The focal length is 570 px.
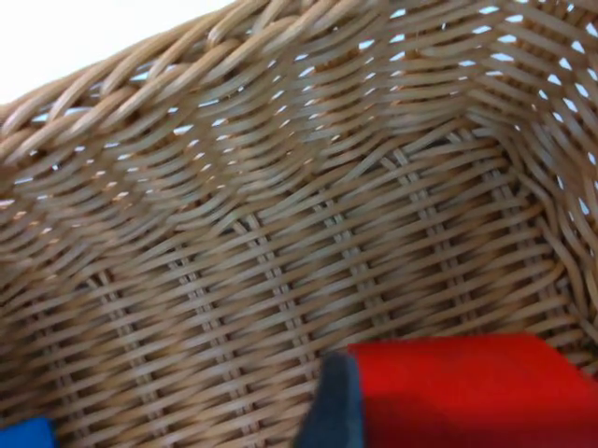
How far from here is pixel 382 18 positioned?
0.409 ft

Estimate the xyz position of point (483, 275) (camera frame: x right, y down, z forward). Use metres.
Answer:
(0.053, 0.010, 0.164)

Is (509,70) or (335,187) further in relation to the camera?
(335,187)

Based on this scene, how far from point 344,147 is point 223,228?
42 mm

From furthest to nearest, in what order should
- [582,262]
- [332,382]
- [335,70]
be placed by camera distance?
[582,262] → [335,70] → [332,382]

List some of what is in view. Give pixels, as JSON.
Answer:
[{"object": "red cube", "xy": [472, 393]}]

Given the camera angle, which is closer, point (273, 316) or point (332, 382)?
point (332, 382)

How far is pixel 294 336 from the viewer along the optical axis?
6.52 inches

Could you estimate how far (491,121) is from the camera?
0.16 meters

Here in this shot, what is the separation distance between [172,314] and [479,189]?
0.316 ft

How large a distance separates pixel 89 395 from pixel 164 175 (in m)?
0.07

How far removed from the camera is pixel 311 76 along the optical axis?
135 millimetres

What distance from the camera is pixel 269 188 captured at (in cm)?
16.5

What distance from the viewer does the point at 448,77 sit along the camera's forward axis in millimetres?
148

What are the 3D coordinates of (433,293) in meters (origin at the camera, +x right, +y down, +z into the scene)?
(0.039, 0.015, 0.165)

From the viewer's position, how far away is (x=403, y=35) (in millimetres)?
134

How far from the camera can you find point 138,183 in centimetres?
15.0

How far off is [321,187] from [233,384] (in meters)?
0.06
